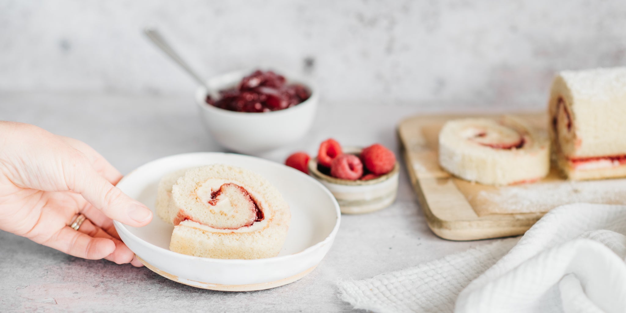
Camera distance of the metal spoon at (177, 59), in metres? 0.663 m
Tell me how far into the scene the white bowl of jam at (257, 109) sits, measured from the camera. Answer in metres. 0.632 m
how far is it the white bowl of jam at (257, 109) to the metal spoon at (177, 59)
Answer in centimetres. 10.1 cm
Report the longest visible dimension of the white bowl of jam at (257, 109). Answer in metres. 0.111 m
